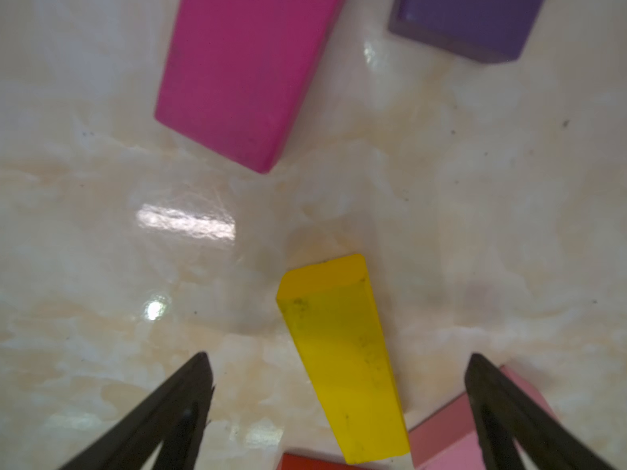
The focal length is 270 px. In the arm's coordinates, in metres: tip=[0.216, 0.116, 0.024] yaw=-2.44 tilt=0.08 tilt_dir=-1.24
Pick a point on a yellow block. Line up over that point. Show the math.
Yellow block: pixel (325, 301)
Going straight down, the gripper lands at: (345, 372)
Offset right in the image ~ -0.007 m
Offset up in the image ~ 0.029 m
Image right, in the arm's axes = (cos(yaw), sin(yaw)) = (cos(-2.44), sin(-2.44)) = (-0.764, -0.645)
Image up, in the arm's axes = (-sin(yaw), cos(yaw)) = (0.645, -0.764)
Move = offset right * image right + offset up * image up = -0.007 * (-0.764, -0.645) + 0.029 * (0.645, -0.764) = (0.024, -0.018) m
New position = tip + move = (0.216, 0.116) + (0.024, -0.018) = (0.240, 0.098) m
Length of the move = sqrt(0.024**2 + (-0.018)**2) = 0.030 m
Lined up to begin with (within 0.02 m)? 0.030 >= 0.02, so no
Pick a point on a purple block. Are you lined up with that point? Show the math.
Purple block: pixel (477, 24)
Going straight down, the gripper lands at: (345, 372)
Offset right in the image ~ 0.029 m
Offset up in the image ~ 0.098 m
Image right, in the arm's axes = (cos(yaw), sin(yaw)) = (cos(-2.44), sin(-2.44)) = (-0.764, -0.645)
Image up, in the arm's axes = (-sin(yaw), cos(yaw)) = (0.645, -0.764)
Move = offset right * image right + offset up * image up = 0.029 * (-0.764, -0.645) + 0.098 * (0.645, -0.764) = (0.041, -0.094) m
New position = tip + move = (0.216, 0.116) + (0.041, -0.094) = (0.257, 0.022) m
Length of the move = sqrt(0.041**2 + (-0.094)**2) = 0.103 m
Lined up (within 0.02 m)? 0.103 >= 0.02, so no
